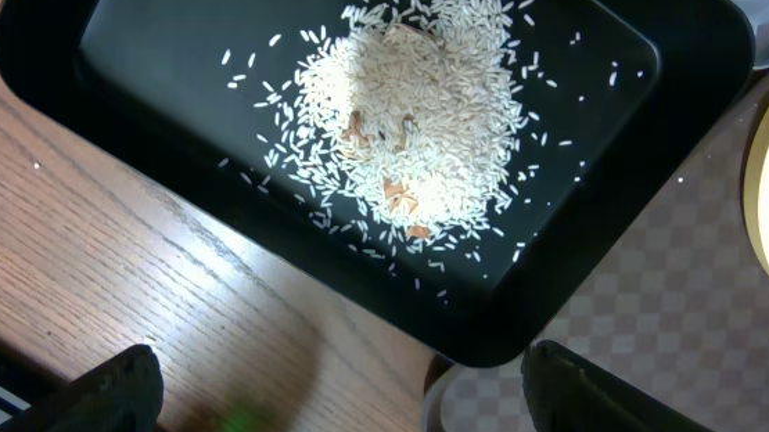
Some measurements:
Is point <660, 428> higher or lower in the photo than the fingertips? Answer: lower
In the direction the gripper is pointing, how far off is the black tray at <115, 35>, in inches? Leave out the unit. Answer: 6
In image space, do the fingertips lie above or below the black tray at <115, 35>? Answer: below
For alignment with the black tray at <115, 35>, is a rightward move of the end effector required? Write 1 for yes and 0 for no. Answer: 0
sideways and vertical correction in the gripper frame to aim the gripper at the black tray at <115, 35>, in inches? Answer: left 4, up 2
